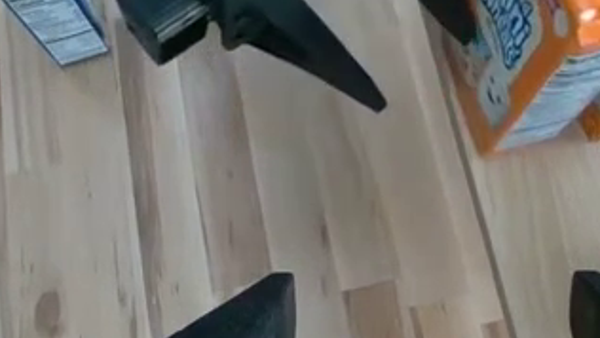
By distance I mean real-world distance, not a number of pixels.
As the crow flies, the point at column 156, row 310 to the point at column 141, row 291 is 0.7 inches.
As the crow flies, the point at column 517, row 183 to the point at column 44, row 300 is 12.9 inches.
As the crow flies, the point at column 338, row 67 to the point at column 270, row 257 is 8.3 inches.
